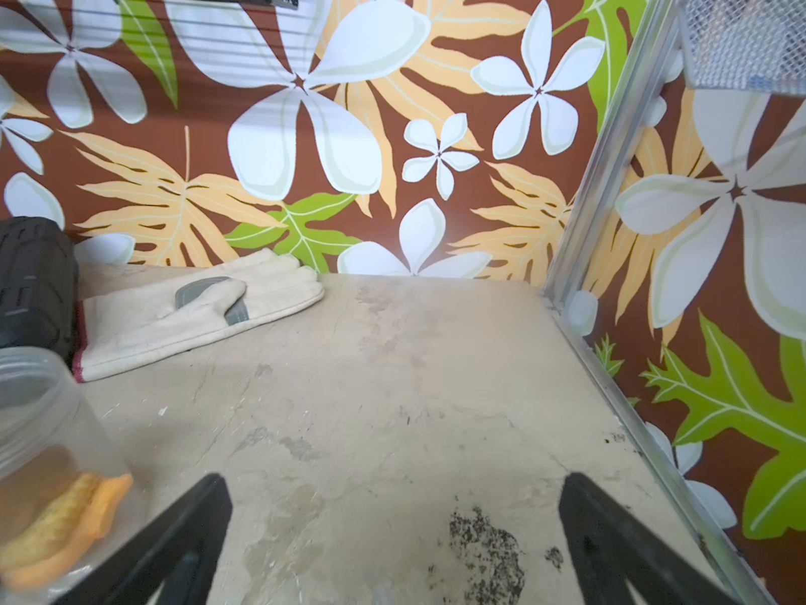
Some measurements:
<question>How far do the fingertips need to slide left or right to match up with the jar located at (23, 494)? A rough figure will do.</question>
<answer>Around 17 cm to the left.</answer>
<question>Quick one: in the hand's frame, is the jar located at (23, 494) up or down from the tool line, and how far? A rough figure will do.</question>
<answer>Move 5 cm down.</answer>
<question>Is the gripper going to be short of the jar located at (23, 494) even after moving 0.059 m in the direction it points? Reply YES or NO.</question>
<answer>NO</answer>
